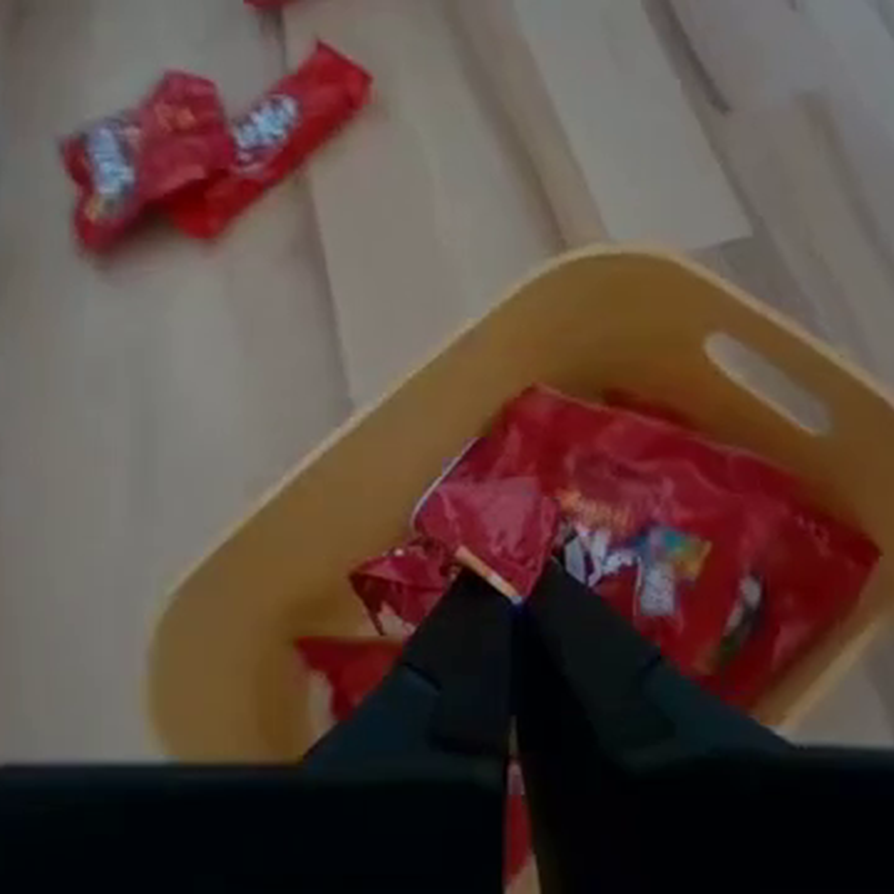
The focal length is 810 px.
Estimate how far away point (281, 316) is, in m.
0.275
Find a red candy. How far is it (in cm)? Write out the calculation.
Location: (311, 103)
Endpoints: (179, 226), (353, 63)
Apparent size = √((353 - 179)² + (226 - 63)²) = 238 px
Actual size ≈ 9.0 cm
Depth = focal length × actual size / apparent size = 810 × 9.0 / 238 = 30.6 cm
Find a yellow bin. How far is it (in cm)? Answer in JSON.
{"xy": [614, 319], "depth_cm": 20.0}
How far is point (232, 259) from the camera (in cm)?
29.2
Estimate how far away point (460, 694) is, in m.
0.068
